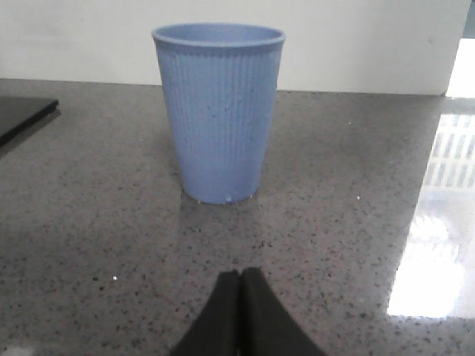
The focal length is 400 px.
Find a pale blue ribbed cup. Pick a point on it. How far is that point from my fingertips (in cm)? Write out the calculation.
Where the fingertips would meet: at (244, 300), depth ≈ 11.7 cm
Pale blue ribbed cup: at (220, 112), depth ≈ 23.9 cm
Ahead = object depth - fingertip depth = 23.9 - 11.7 = 12.2 cm
Right of the fingertips ≈ -1.4 cm
Down from the fingertips ≈ -7.8 cm
Total distance = √(ahead² + right² + down²) = √(12.2² + (-1.4)² + (-7.8)²) = 14.5 cm
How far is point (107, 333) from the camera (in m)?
0.183
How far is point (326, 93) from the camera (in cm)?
52.1
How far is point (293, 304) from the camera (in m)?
0.201
